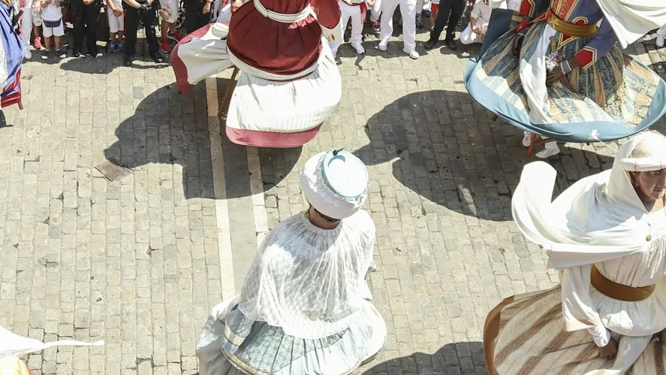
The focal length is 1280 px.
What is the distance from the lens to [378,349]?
903cm

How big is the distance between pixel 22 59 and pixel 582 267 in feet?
20.1

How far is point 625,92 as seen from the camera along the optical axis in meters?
12.5

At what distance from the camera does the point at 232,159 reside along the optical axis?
41.6 ft

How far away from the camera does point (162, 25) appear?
1417cm

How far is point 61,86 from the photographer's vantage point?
1366cm

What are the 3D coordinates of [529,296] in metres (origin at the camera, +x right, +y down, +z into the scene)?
(1.55, 0.86, 10.03)

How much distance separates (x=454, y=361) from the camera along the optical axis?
10.6 m

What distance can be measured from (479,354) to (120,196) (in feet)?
12.3

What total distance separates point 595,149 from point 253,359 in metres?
5.79

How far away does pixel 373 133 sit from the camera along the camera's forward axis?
13352mm

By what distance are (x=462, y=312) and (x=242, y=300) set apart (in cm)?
300

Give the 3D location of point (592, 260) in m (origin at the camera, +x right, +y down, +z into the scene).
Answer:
(1.84, 0.52, 8.97)

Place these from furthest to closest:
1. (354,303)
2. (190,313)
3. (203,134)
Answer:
(203,134) → (190,313) → (354,303)

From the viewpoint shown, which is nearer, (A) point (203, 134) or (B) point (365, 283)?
(B) point (365, 283)

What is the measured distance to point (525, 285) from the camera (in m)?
11.5

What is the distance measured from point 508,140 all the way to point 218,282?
150 inches

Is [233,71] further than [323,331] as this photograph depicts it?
Yes

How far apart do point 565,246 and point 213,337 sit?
8.41 feet

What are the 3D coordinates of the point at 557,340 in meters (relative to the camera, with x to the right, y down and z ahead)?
(1.71, 1.17, 9.71)

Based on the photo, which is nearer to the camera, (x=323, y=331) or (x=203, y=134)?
(x=323, y=331)

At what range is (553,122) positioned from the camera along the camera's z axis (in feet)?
39.8

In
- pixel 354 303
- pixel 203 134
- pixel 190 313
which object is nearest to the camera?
pixel 354 303
